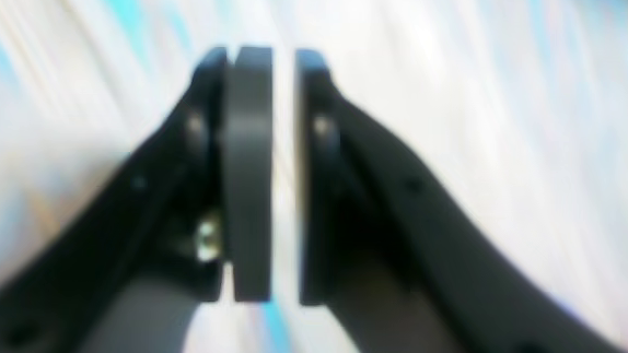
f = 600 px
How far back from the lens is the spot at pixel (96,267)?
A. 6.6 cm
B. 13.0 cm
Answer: A
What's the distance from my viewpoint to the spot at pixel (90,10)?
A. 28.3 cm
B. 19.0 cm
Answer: B
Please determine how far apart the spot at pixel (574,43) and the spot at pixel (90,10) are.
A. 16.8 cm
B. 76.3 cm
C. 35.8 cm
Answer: A
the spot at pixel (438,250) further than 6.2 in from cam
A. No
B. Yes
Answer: A
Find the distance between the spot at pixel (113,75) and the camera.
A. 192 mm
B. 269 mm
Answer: A
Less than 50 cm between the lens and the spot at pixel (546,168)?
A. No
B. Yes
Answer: B
